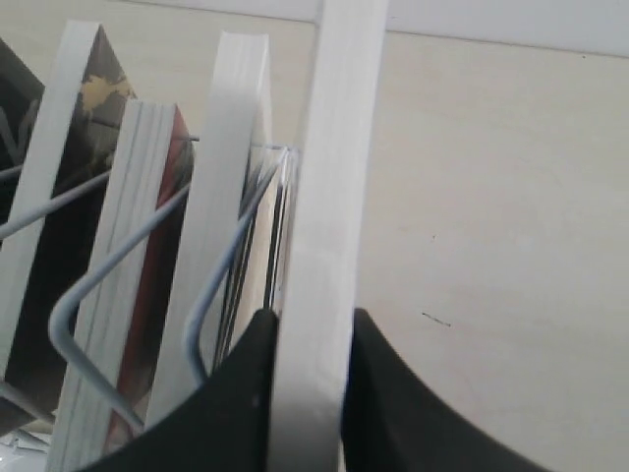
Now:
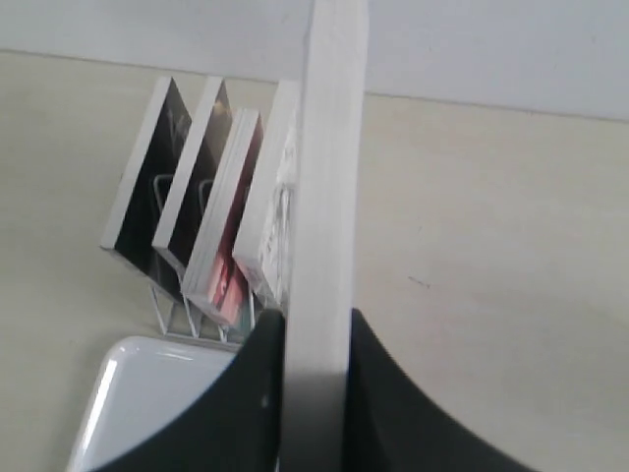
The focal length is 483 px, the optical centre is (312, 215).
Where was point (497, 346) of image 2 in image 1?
[548, 408]
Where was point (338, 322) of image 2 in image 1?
moved
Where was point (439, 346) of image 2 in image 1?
[468, 413]
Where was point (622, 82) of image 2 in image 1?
out of view
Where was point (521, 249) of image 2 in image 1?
[574, 262]
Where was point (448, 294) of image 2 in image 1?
[477, 334]
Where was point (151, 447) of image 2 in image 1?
on the gripper
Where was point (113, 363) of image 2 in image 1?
out of view
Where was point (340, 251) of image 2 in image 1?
moved
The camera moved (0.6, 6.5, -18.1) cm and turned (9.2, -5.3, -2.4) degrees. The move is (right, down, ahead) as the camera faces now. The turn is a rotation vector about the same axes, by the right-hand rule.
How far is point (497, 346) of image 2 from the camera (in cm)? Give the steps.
Same point in image 1: (548, 408)
Lens distortion: small
Corrected for the turn = (548, 408) rotated by (-9.2, 5.3, 2.4) degrees = (619, 532)
Shift in y = 532 - 346 = 186 px
Pixels from centre = 532 - 215 = 317 px
Depth = (focal length · move down - pixels from centre · move ahead) / shift = (483 · 6.5 - 317 · (-18.1)) / 186 = (3139.5 - (-5737.7)) / 186 = 8877.2 / 186 = 47.7 cm
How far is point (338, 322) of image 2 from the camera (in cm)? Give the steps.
Same point in image 1: it moved, so can't triangulate
Depth ≈ 8.8 cm
